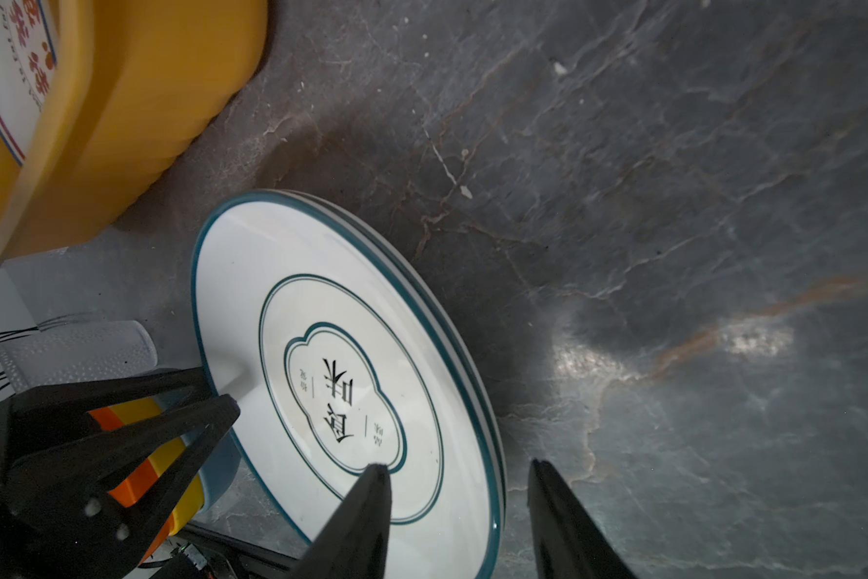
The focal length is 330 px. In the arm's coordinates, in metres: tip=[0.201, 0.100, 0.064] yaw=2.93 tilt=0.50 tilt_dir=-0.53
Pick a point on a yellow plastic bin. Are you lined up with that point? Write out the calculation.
Yellow plastic bin: pixel (154, 64)
Going straight down, the gripper lands at: (483, 429)
Error right in the image ~ -0.118 m
Error up in the image ~ 0.111 m
Image right, in the arm's axes = (cos(yaw), sin(yaw)) = (cos(2.93), sin(2.93)) = (-0.978, 0.210)
Image up, in the arm's axes = (-sin(yaw), cos(yaw)) = (-0.210, -0.978)
Move = error right * image right + error up * image up = -0.118 * (-0.978, 0.210) + 0.111 * (-0.210, -0.978) = (0.092, -0.133) m
Target = tip + move = (0.201, 0.100) + (0.092, -0.133) = (0.293, -0.033) m
Distance to move = sqrt(0.092**2 + (-0.133)**2) = 0.162 m
Lined up (within 0.02 m)? 0.162 >= 0.02, so no
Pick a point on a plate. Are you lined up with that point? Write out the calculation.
Plate: pixel (329, 340)
Going straight down, the gripper lands at: (483, 429)
Error right in the image ~ -0.090 m
Error up in the image ~ 0.003 m
Image right, in the arm's axes = (cos(yaw), sin(yaw)) = (cos(2.93), sin(2.93)) = (-0.978, 0.210)
Image up, in the arm's axes = (-sin(yaw), cos(yaw)) = (-0.210, -0.978)
Move = error right * image right + error up * image up = -0.090 * (-0.978, 0.210) + 0.003 * (-0.210, -0.978) = (0.087, -0.022) m
Target = tip + move = (0.201, 0.100) + (0.087, -0.022) = (0.288, 0.078) m
Distance to move = sqrt(0.087**2 + (-0.022)**2) = 0.090 m
Lined up (within 0.02 m)? 0.090 >= 0.02, so no
